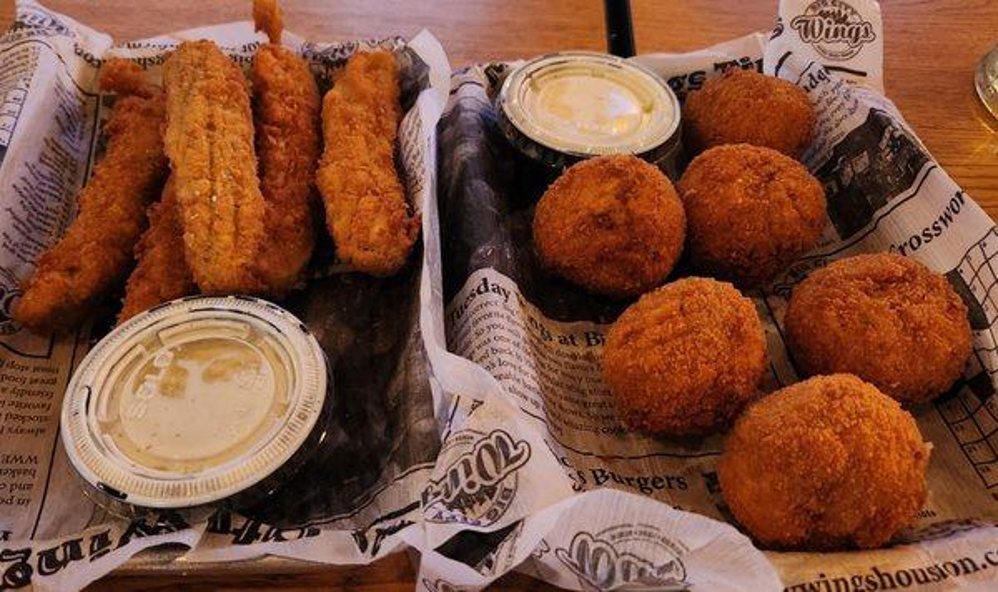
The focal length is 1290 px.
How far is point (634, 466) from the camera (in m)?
0.378
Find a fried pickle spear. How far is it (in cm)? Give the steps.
Pixel: (103, 208)
Edges: (54, 328), (153, 85)
Span in the image = sqrt((153 - 54)**2 + (328 - 85)**2) = 262 px
True span ~ 8.7 cm
Depth = focal length * true span / span in the image = 1290 * 8.7 / 262 = 42.8 cm
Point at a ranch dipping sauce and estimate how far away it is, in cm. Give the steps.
Pixel: (195, 401)
Edges: (69, 448), (321, 355)
Span in the image = sqrt((321 - 69)**2 + (448 - 355)**2) = 269 px
True span ~ 7.6 cm
Depth = focal length * true span / span in the image = 1290 * 7.6 / 269 = 36.4 cm
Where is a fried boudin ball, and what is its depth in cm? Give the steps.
Pixel: (824, 466)
Edges: (717, 473), (927, 459)
Span in the image = sqrt((927 - 717)**2 + (473 - 459)**2) = 210 px
True span ~ 5.6 cm
Depth = focal length * true span / span in the image = 1290 * 5.6 / 210 = 34.4 cm
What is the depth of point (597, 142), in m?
0.445
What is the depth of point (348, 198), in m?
0.417
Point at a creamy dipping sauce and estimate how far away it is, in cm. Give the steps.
Pixel: (586, 108)
Edges: (498, 103), (679, 113)
Span in the image = sqrt((679 - 498)**2 + (113 - 103)**2) = 181 px
True span ~ 6.5 cm
Depth = focal length * true span / span in the image = 1290 * 6.5 / 181 = 46.3 cm
